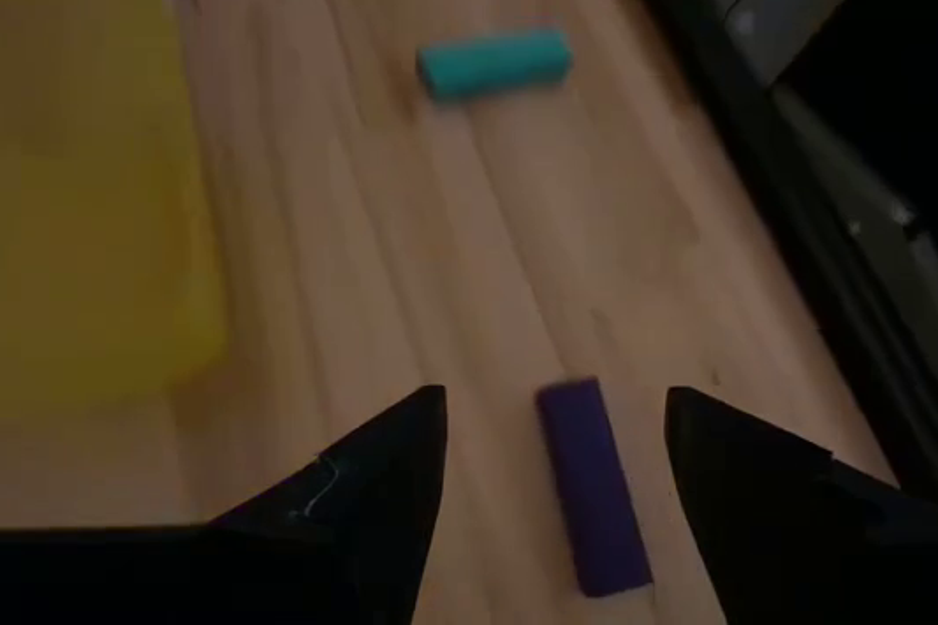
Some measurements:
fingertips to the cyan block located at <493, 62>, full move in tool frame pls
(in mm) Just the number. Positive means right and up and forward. (-16, 71, 207)
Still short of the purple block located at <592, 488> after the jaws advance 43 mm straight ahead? Yes
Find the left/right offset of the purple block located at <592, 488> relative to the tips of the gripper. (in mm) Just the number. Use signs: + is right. 21
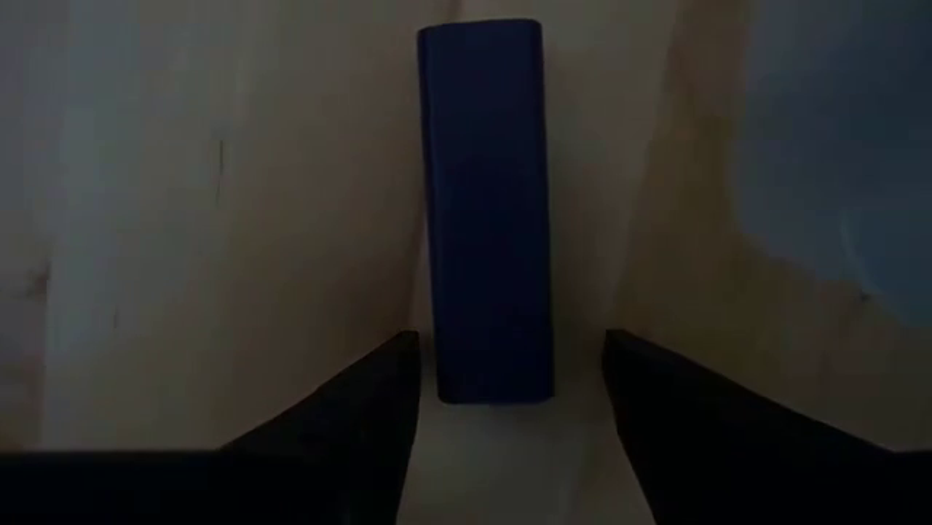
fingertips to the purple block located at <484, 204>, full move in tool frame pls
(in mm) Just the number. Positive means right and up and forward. (-7, 36, -8)
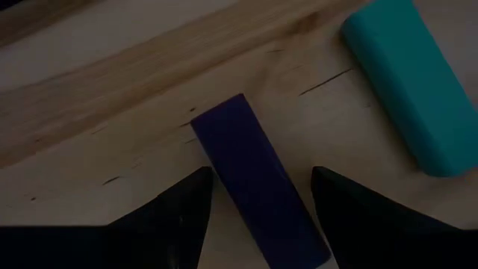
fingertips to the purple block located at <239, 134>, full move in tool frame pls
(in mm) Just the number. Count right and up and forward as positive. (-11, 24, -9)
